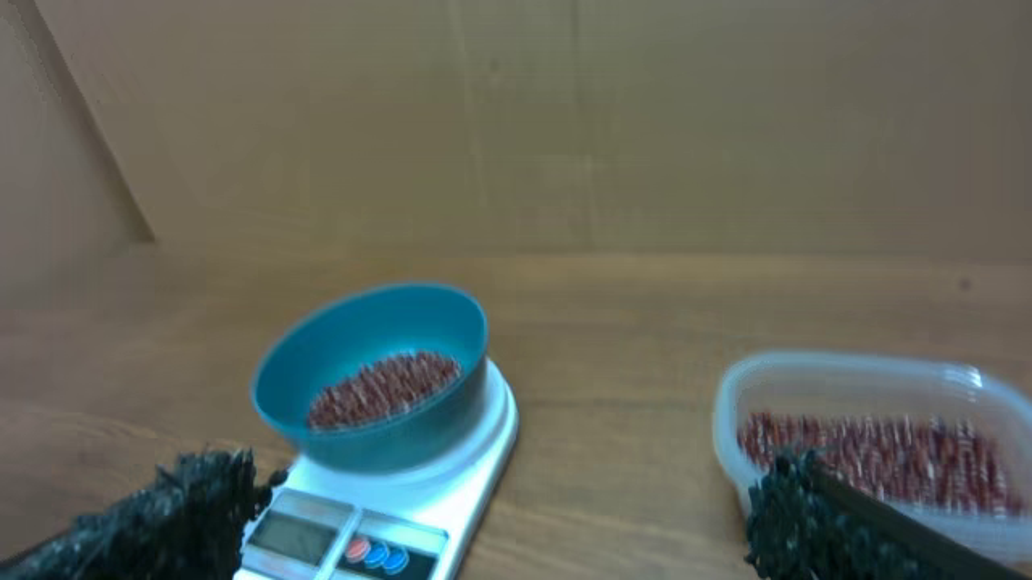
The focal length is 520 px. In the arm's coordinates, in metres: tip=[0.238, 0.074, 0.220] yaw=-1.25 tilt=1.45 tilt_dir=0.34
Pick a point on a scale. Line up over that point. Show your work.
Scale: pixel (349, 524)
Spot straight below the gripper: below the image
Gap right in the image: about -0.143 m
Gap up in the image: about 0.150 m
Image right, in the arm's axes = (cos(yaw), sin(yaw)) = (cos(-1.25), sin(-1.25)) = (0.315, -0.949)
Image up, in the arm's axes = (-sin(yaw), cos(yaw)) = (0.949, 0.315)
Move = gap right * image right + gap up * image up = -0.143 * (0.315, -0.949) + 0.150 * (0.949, 0.315) = (0.097, 0.183) m
New position = tip + move = (0.238, 0.074) + (0.097, 0.183) = (0.335, 0.257) m
Distance to move = sqrt(0.097^2 + 0.183^2) = 0.207 m
Lined up to begin with (within 0.02 m)? 0.207 >= 0.02, so no
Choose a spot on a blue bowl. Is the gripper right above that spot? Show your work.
Blue bowl: pixel (399, 319)
Spot straight below the gripper: below the image
Gap right in the image: about -0.124 m
Gap up in the image: about 0.306 m
Image right, in the arm's axes = (cos(yaw), sin(yaw)) = (cos(-1.25), sin(-1.25)) = (0.315, -0.949)
Image up, in the arm's axes = (-sin(yaw), cos(yaw)) = (0.949, 0.315)
Move = gap right * image right + gap up * image up = -0.124 * (0.315, -0.949) + 0.306 * (0.949, 0.315) = (0.251, 0.214) m
New position = tip + move = (0.238, 0.074) + (0.251, 0.214) = (0.489, 0.288) m
Distance to move = sqrt(0.251^2 + 0.214^2) = 0.330 m
Lined up (within 0.02 m)? 0.330 >= 0.02, so no
